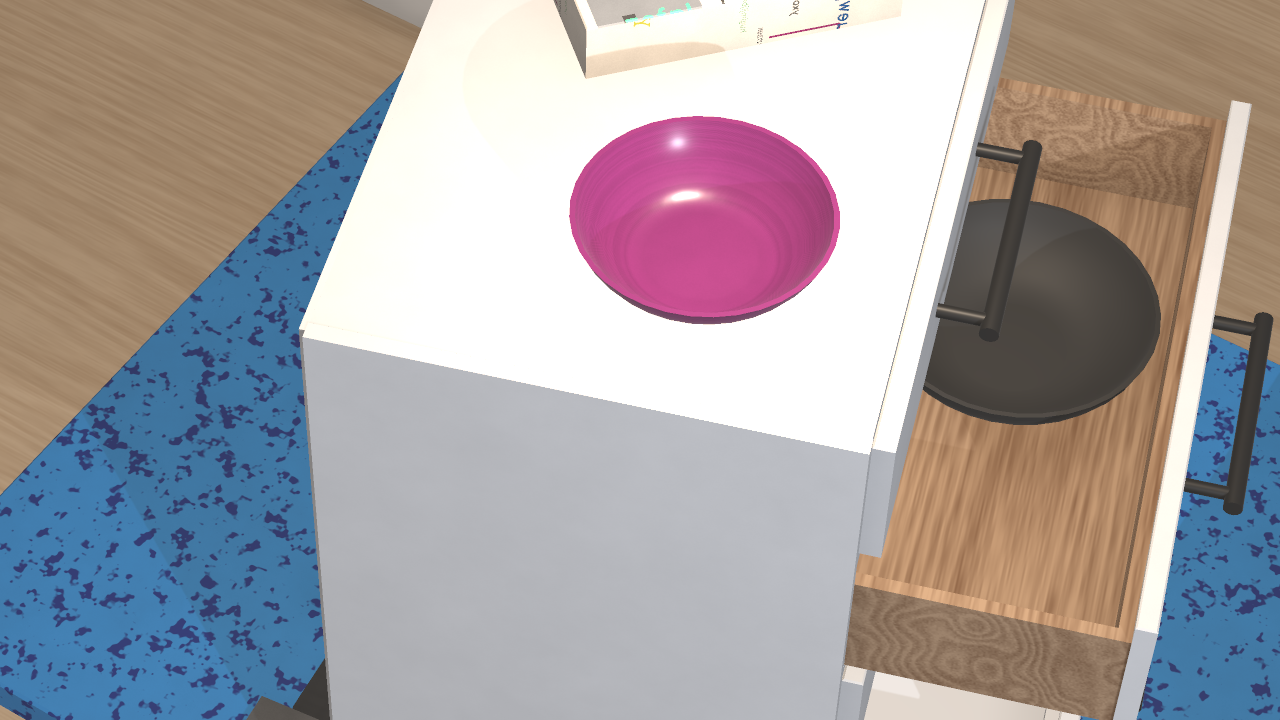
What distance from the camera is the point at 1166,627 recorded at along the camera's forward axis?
2.229 metres

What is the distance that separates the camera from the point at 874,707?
2.042m

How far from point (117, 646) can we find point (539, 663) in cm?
44.6

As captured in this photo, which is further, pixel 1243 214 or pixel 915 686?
pixel 1243 214

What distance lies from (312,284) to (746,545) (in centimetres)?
75.0

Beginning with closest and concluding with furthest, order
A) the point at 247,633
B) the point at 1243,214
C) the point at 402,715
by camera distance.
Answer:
the point at 402,715 → the point at 247,633 → the point at 1243,214

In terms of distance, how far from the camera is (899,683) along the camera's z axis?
2054mm

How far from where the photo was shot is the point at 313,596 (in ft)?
7.303

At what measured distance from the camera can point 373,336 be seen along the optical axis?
1.687m

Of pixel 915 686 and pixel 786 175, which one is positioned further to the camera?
pixel 915 686

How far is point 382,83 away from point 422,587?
1.854 metres

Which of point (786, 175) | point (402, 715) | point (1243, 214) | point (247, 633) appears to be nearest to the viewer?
point (786, 175)

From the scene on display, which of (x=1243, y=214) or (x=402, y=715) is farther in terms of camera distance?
(x=1243, y=214)

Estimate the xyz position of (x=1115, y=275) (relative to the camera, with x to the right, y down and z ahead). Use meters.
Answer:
(0.280, -0.050, 1.963)

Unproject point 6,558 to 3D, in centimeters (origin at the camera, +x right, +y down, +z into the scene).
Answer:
(-42.6, 13.3, 223.9)

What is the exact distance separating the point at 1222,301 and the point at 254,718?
62.29 inches

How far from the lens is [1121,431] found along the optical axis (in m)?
1.922

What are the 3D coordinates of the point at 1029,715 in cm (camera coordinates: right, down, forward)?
(23.9, 21.8, 204.2)

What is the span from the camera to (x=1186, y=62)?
12.073ft

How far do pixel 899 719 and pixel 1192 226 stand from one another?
351mm

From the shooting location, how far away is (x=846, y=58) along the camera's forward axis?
5.983 ft

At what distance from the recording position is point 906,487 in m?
1.892

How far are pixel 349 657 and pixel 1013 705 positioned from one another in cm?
42.4
